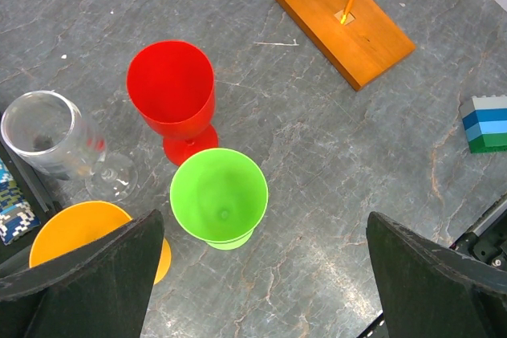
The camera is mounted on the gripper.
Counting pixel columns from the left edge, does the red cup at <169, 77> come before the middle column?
Yes

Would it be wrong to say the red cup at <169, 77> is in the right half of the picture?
Yes

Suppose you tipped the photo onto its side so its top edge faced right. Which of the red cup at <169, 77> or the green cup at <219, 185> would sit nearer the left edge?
The green cup

